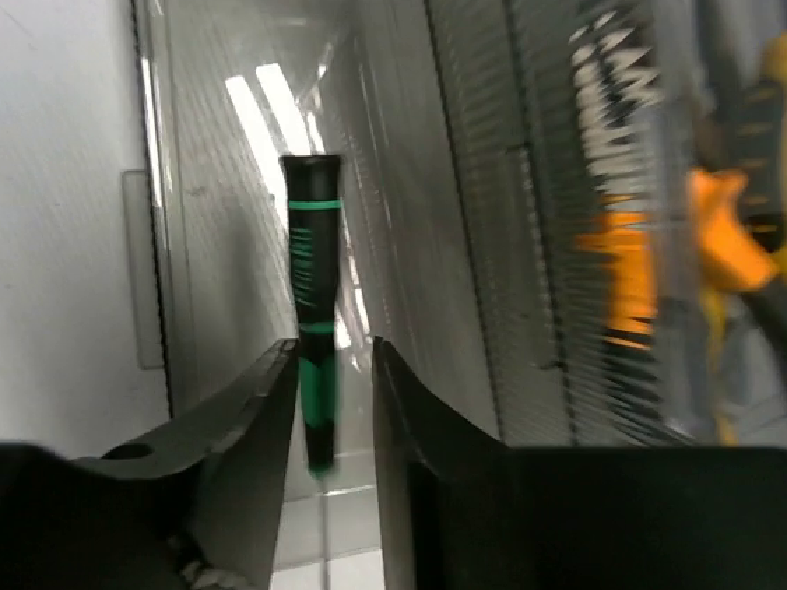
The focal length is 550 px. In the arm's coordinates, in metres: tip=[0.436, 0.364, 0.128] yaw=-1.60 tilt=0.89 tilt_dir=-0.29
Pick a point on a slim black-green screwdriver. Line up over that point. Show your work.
Slim black-green screwdriver: pixel (313, 270)
Going straight down, the gripper lands at: (333, 353)
Error right in the image ≈ -0.009 m
Error up in the image ≈ 0.023 m
Image right, in the arm's axes = (cos(yaw), sin(yaw)) = (cos(-1.60), sin(-1.60)) = (-0.029, -1.000)
Image up, in the arm's axes = (-sin(yaw), cos(yaw)) = (1.000, -0.029)
Move = error right × image right + error up × image up = -0.009 × (-0.029, -1.000) + 0.023 × (1.000, -0.029) = (0.023, 0.008) m
New position = tip + move = (0.436, 0.364) + (0.023, 0.008) = (0.459, 0.372) m
Distance to move = √(0.023² + 0.008²) = 0.024 m
Lined up to begin with (within 0.02 m)? 0.024 ≥ 0.02, so no
